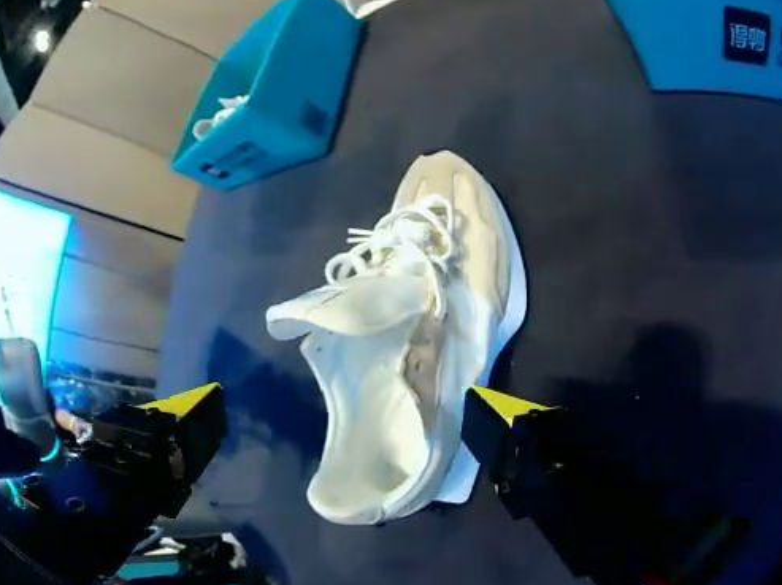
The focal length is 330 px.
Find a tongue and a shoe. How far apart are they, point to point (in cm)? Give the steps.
Tongue: at (362, 306), depth ≈ 14.9 cm
Shoe: at (411, 319), depth ≈ 16.5 cm
Gap across the image ≈ 2.7 cm
Depth gap = 16.5 - 14.9 = 1.6 cm
Straight-line distance = √(gap across the image² + depth gap²) = √(2.7² + 1.6²) = 3.1 cm
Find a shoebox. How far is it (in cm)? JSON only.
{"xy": [292, 62], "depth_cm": 39.6}
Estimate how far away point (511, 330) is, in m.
0.218
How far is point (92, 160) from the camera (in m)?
1.500
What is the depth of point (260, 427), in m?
0.420
